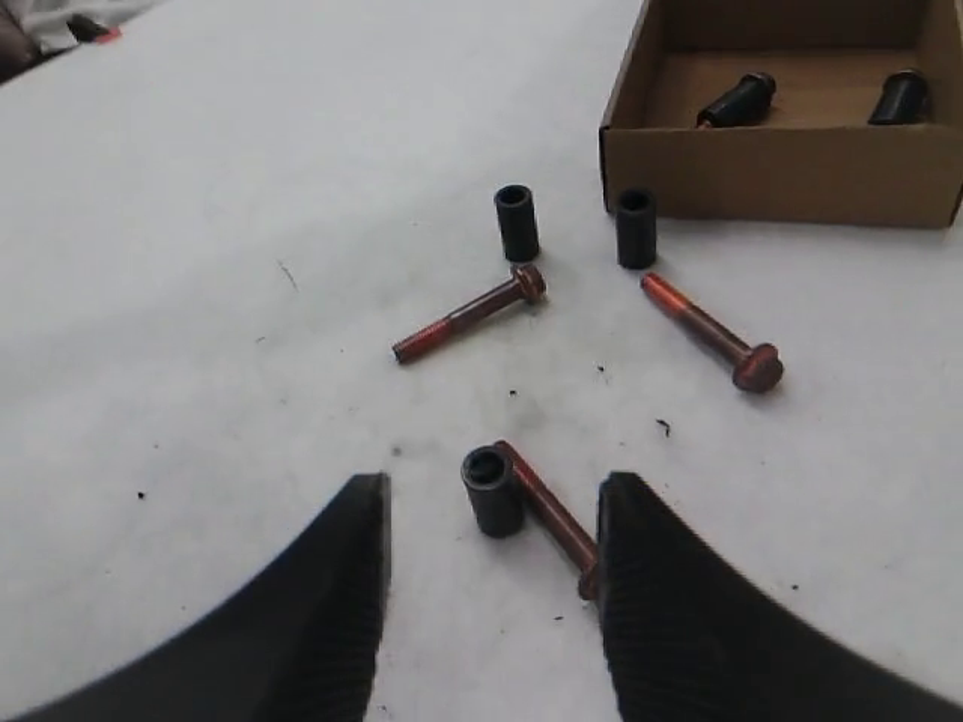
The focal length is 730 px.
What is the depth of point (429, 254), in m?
0.348
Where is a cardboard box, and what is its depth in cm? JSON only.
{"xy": [820, 166], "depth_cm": 30.4}
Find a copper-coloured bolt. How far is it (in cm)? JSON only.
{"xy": [527, 285], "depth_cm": 31.0}
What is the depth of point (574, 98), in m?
0.416
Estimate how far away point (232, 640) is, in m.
0.071
